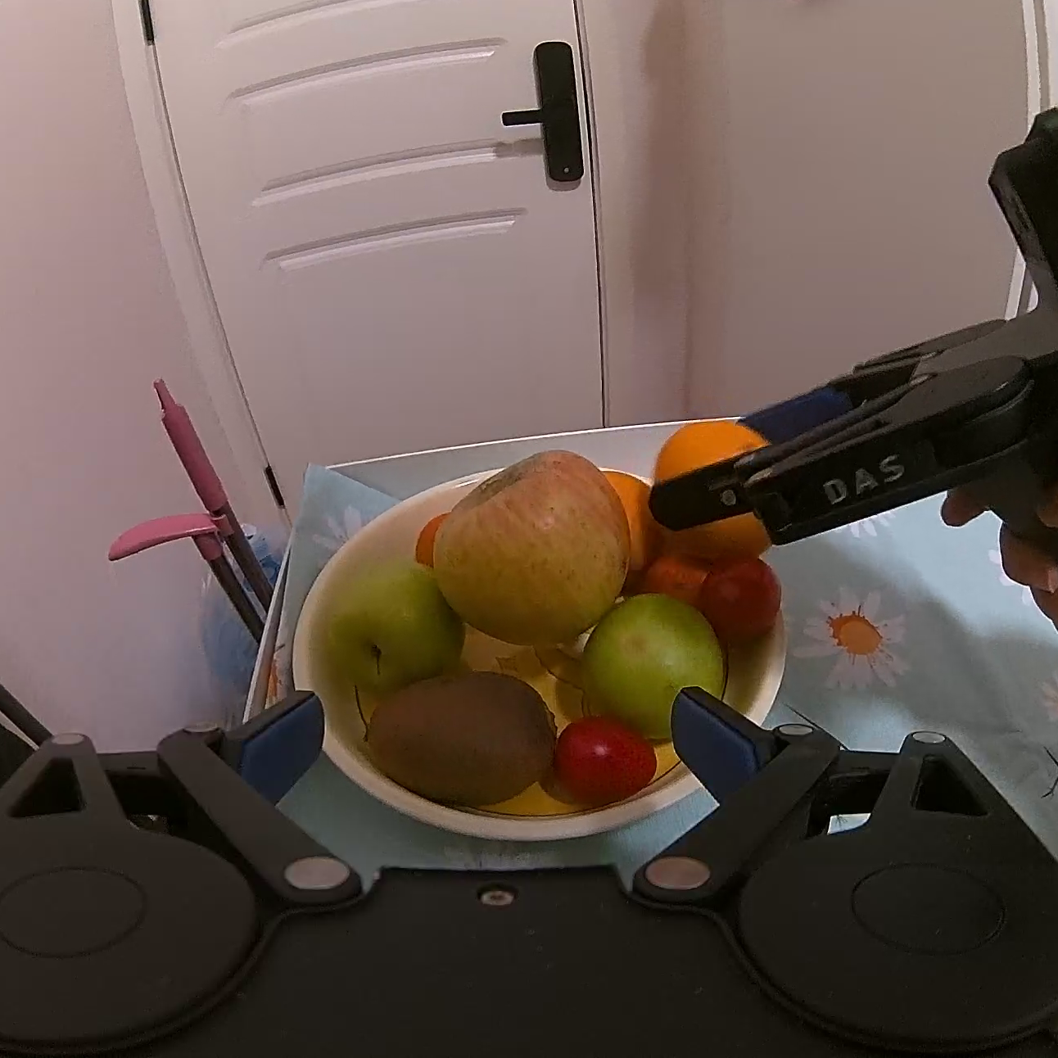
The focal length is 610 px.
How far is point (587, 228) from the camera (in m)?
1.00
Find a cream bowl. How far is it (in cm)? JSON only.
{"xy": [752, 682], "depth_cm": 20.3}
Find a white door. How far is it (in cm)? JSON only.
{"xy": [405, 223], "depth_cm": 97.9}
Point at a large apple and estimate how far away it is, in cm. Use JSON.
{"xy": [531, 547], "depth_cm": 18.9}
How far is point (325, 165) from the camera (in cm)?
88.6
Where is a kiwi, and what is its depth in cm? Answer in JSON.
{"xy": [463, 735], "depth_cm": 19.1}
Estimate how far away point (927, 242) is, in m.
0.42
